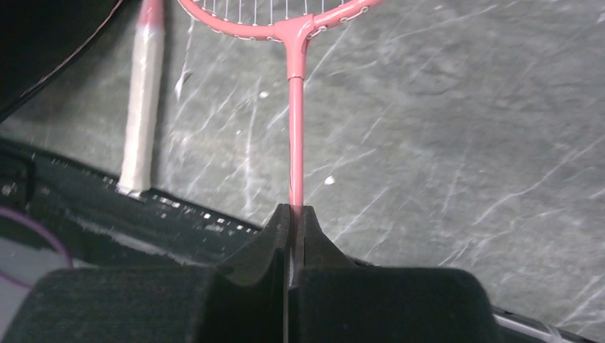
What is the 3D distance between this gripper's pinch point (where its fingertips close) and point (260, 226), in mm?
201

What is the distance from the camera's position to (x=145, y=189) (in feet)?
1.07

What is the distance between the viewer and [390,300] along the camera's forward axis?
0.101 feet

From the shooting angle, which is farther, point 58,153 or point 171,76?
point 58,153

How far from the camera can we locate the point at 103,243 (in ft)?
1.21

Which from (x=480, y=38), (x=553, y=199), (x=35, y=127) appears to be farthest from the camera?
(x=35, y=127)

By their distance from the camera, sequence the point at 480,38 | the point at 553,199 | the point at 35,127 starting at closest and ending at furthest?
1. the point at 480,38
2. the point at 553,199
3. the point at 35,127

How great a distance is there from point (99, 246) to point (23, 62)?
0.693 feet

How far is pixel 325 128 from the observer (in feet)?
0.99

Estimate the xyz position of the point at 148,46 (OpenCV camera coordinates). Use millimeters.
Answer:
(-148, -114, 284)

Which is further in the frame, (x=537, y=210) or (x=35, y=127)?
(x=35, y=127)

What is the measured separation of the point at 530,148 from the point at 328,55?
0.20 meters

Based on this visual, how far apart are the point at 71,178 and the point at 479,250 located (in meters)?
0.46

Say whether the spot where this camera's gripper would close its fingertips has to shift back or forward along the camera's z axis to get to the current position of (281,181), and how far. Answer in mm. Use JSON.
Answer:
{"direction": "forward", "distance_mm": 173}

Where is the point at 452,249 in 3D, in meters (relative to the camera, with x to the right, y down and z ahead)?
(0.149, 0.081, 0.317)

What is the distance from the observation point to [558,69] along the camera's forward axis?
263 mm

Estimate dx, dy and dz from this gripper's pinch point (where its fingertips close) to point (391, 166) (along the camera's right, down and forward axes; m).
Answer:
(0.087, -0.023, 0.154)

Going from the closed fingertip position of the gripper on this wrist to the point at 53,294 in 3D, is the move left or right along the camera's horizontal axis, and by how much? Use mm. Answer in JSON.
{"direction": "left", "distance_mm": 20}

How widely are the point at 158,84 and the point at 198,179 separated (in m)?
0.10

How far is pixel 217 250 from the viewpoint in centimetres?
35.3

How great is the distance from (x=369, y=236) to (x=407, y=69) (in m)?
0.17

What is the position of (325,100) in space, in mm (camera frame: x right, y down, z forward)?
(17, -66, 295)

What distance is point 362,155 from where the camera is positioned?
0.998 feet

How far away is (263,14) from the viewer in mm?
283

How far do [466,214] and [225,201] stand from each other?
249 millimetres

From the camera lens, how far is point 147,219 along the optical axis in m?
0.35
